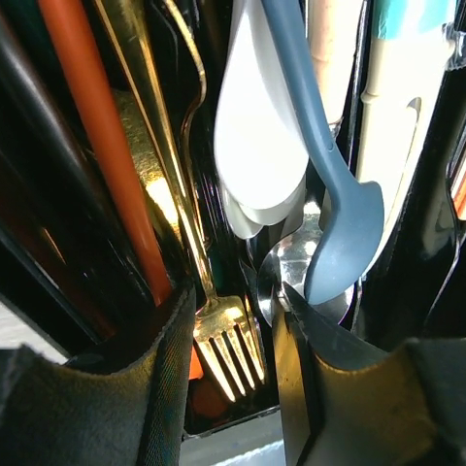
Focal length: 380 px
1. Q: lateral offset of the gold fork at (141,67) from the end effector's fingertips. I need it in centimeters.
2.0 to the left
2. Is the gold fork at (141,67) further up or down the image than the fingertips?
up
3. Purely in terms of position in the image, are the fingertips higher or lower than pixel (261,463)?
higher
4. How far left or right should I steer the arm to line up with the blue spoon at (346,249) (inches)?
1.4 to the right
